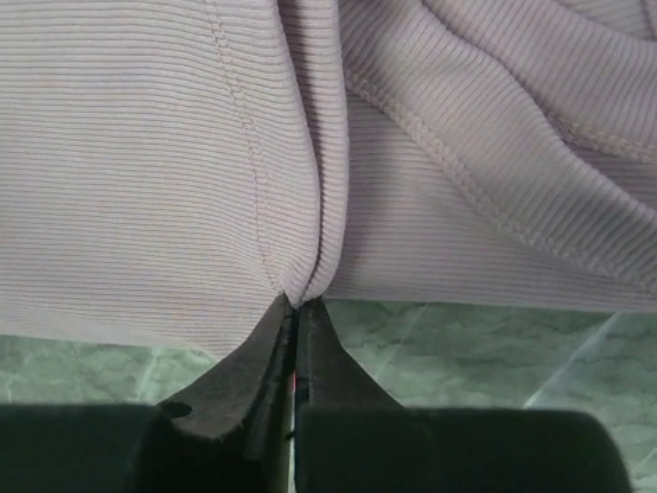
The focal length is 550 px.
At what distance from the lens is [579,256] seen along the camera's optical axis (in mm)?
118

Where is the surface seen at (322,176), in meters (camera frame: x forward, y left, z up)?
(0.123, 0.001, 0.016)

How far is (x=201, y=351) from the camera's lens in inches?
6.84

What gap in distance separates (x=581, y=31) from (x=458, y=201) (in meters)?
0.042

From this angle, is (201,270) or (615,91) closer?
(615,91)

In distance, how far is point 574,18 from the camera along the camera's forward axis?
0.350 feet

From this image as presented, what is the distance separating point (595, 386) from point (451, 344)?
3.8 cm

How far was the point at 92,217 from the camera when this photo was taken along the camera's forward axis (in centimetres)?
15.3

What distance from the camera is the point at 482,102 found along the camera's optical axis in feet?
0.367

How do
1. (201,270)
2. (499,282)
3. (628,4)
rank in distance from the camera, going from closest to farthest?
(628,4)
(499,282)
(201,270)

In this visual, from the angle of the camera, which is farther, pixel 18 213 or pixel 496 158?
pixel 18 213

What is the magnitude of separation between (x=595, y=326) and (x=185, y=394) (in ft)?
0.342

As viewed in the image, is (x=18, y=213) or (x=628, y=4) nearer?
(x=628, y=4)

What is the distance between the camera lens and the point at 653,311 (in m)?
0.127

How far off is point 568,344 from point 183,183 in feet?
0.355

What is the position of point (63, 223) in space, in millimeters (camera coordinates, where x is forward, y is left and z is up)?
(154, 76, 7)

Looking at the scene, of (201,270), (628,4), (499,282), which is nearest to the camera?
(628,4)

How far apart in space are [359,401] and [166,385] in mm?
123

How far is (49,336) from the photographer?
0.177 m

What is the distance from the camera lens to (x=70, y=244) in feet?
0.514

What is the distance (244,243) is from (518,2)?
0.278 ft

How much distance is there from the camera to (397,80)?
0.380 feet

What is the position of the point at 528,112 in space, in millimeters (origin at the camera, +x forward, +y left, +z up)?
(109, -40, 27)
